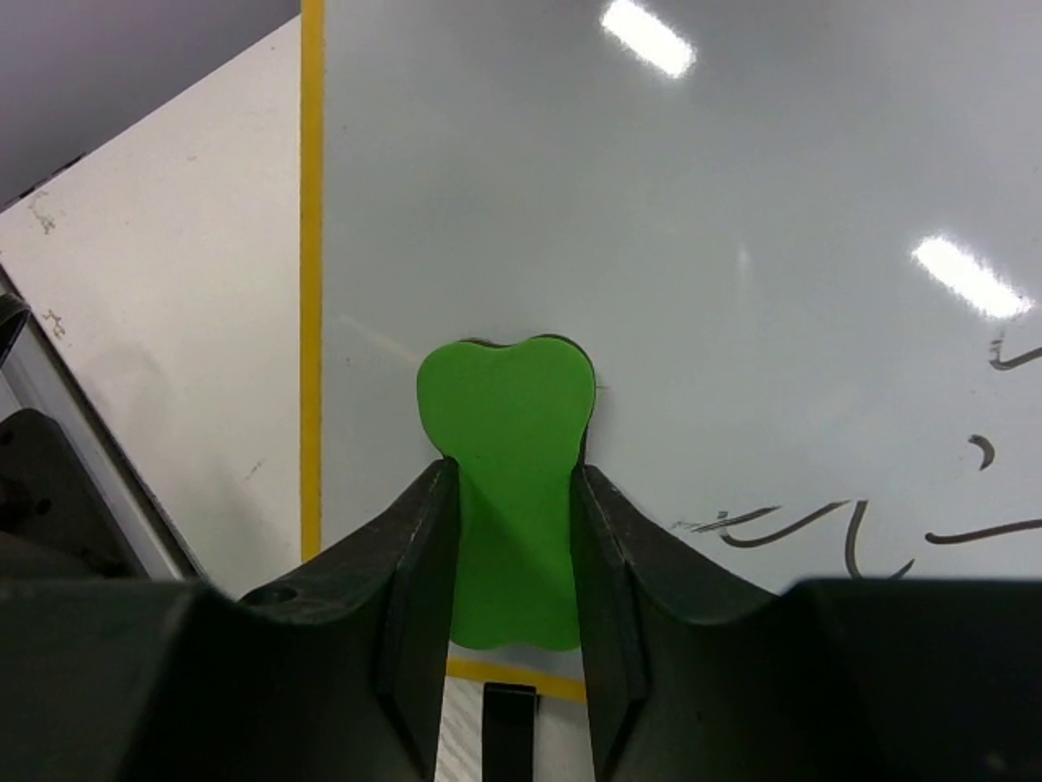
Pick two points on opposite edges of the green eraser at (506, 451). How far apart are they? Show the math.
Physical size ≈ 6.7 cm
Endpoints: (506, 347), (506, 644)
Size in pixels = 644 - 347 = 297 px
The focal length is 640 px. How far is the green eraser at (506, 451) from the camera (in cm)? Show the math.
Depth = focal length * physical size / size in pixels = 640 * 6.7 / 297 = 14.4 cm
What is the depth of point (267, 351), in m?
0.262
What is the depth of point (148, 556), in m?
0.229
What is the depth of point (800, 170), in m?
0.128
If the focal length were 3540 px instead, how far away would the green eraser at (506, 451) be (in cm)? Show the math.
Depth = focal length * physical size / size in pixels = 3540 * 6.7 / 297 = 79.9 cm
